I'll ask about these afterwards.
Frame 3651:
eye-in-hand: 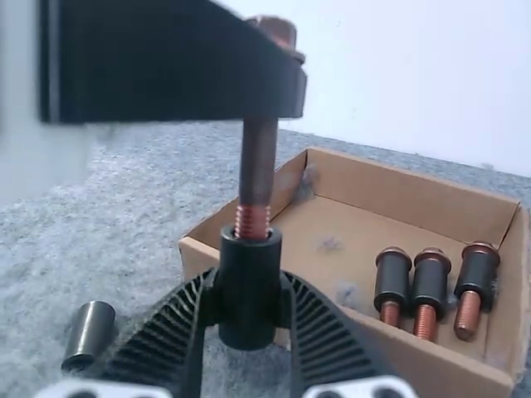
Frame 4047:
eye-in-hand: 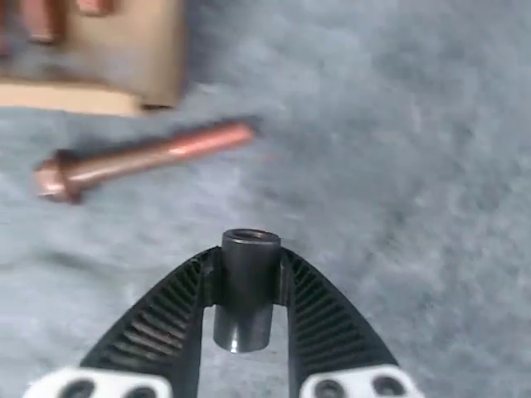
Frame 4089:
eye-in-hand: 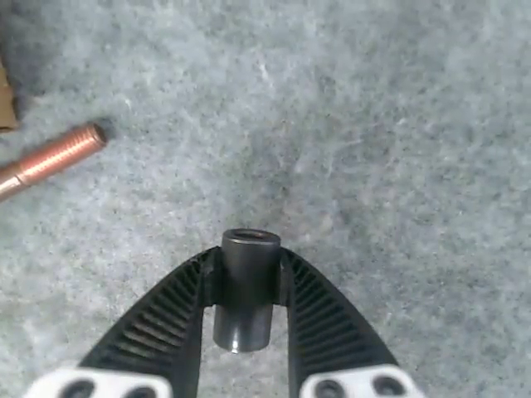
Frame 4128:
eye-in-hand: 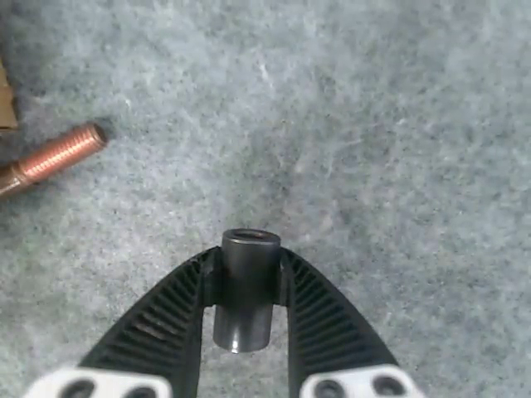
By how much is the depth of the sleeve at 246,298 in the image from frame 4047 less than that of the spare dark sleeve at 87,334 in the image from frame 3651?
63 mm
